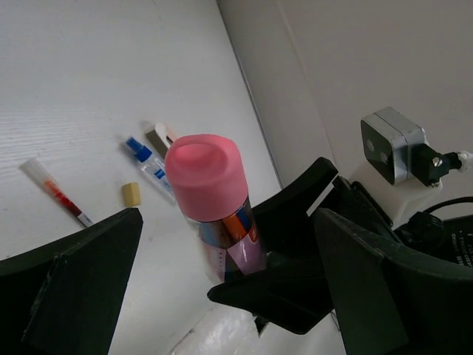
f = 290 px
Were both items moved onto the same ray from the camera without changing their distances, which would be the occluder, the pink-capped stubby tube or the tan eraser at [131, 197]?
(1) the tan eraser (2) the pink-capped stubby tube
Answer:
(2) the pink-capped stubby tube
If this shot were printed on clear film and looked at from the front, would the tan eraser appear on the left or right of the pink-capped stubby tube?
(1) left (2) right
Answer:
(1) left
If the arm carries something sideways from the tan eraser to the pink-capped stubby tube, which direction does it move across the picture, left or right?
(1) left (2) right
Answer:
(2) right
If someone denied that the pink-capped stubby tube is farther from the camera than the blue-capped bottle at [151, 164], would they be right or wrong?
(1) right (2) wrong
Answer:
(1) right
